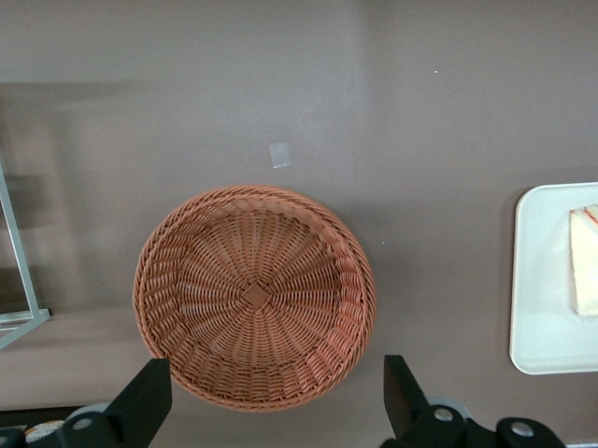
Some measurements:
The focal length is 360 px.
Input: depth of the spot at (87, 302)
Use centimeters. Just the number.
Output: 50.3
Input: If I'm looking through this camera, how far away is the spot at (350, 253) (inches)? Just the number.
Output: 16.8
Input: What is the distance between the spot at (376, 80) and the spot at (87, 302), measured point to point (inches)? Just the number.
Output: 19.2
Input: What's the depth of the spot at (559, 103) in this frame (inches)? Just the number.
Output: 17.7
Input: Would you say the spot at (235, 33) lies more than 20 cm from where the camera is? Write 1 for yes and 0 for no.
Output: 1
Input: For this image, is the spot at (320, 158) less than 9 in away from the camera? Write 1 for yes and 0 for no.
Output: 0
